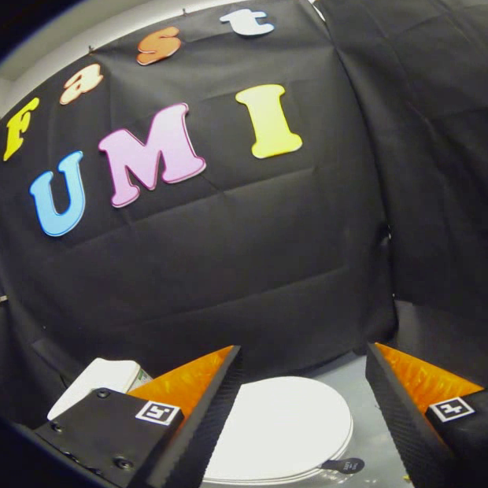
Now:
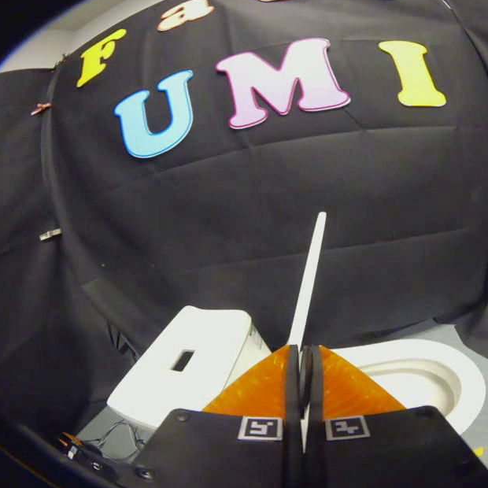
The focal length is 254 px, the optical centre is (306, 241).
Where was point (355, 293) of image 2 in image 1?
[253, 342]
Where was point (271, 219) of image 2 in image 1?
[157, 283]
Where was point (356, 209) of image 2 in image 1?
[227, 268]
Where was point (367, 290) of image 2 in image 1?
[264, 338]
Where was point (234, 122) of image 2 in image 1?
[115, 201]
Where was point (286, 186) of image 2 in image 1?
[162, 253]
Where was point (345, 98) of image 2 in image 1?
[201, 164]
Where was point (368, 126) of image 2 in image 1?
[225, 187]
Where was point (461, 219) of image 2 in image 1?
[341, 259]
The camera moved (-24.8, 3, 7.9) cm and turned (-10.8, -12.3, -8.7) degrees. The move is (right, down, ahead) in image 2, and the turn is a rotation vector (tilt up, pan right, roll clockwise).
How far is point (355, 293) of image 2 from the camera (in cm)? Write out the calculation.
Match in image 1: (253, 342)
Lens distortion: too large to triangulate
Estimated depth ≈ 96.0 cm
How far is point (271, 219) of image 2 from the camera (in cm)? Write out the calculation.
Match in image 1: (157, 283)
Lens distortion: too large to triangulate
Estimated depth ≈ 82.2 cm
